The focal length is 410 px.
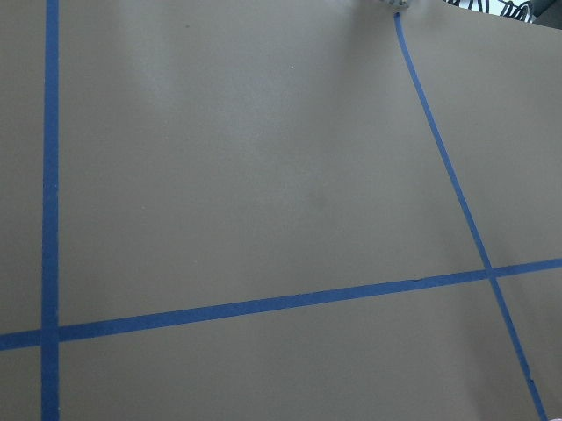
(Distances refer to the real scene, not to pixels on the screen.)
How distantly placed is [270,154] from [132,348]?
204 mm

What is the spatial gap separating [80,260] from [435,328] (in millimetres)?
308

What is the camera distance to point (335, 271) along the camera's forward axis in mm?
362

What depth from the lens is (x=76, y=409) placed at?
0.257 metres

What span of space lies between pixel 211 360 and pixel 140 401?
0.053 m

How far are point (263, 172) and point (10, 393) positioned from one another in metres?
0.246

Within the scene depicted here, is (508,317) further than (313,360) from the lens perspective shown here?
Yes

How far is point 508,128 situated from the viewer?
0.537m

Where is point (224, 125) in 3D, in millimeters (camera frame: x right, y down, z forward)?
(-53, -81, 379)

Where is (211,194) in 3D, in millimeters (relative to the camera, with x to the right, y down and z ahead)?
(-60, -15, 347)

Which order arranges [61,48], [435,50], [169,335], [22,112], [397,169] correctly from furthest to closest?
[435,50] → [397,169] → [61,48] → [22,112] → [169,335]

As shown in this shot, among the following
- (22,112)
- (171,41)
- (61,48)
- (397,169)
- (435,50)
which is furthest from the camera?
(435,50)

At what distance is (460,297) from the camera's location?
400mm

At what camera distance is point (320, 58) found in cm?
46.0

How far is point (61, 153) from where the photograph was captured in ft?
1.037

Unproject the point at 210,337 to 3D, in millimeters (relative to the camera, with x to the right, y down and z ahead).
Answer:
(-52, 93, 302)

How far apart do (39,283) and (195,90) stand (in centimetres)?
21.2

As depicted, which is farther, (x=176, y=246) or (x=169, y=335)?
(x=176, y=246)

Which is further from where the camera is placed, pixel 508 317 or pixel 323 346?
pixel 508 317

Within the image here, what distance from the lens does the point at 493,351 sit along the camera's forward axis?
1.278 ft

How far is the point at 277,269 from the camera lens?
34.2 centimetres

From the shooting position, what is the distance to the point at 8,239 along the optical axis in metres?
0.279

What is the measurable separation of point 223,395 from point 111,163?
19.8cm
